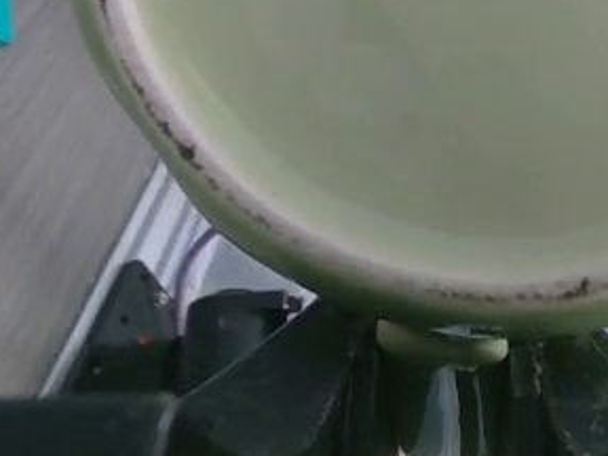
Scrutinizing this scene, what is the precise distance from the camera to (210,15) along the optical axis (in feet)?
0.252

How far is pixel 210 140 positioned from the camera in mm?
78

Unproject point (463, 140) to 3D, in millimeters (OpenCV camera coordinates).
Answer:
(14, -7, 76)

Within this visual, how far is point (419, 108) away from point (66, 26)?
651mm

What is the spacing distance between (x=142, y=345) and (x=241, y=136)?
56.7 cm

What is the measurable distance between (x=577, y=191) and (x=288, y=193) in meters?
0.025

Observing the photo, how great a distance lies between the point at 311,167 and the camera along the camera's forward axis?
0.259ft

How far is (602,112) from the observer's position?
74 millimetres

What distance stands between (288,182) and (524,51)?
23 millimetres

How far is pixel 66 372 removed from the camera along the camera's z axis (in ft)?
2.043

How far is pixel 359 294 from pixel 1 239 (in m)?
0.543

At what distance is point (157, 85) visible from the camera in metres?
0.077

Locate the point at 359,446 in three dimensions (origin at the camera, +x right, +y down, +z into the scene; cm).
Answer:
(0.5, 1.9, 8.3)

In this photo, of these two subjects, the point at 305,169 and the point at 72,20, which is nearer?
the point at 305,169

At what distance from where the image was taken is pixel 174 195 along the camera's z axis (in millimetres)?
764

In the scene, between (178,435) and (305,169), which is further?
(305,169)

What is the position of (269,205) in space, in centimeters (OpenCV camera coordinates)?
(-0.3, -0.2, 7.9)

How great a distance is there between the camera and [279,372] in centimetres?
8.8

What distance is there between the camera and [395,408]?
11.3 cm

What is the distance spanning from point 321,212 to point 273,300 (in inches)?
19.58

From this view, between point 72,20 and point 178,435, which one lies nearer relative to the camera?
point 178,435

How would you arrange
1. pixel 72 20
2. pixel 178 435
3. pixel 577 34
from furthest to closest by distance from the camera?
pixel 72 20
pixel 577 34
pixel 178 435

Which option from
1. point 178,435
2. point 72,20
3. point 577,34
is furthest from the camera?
point 72,20
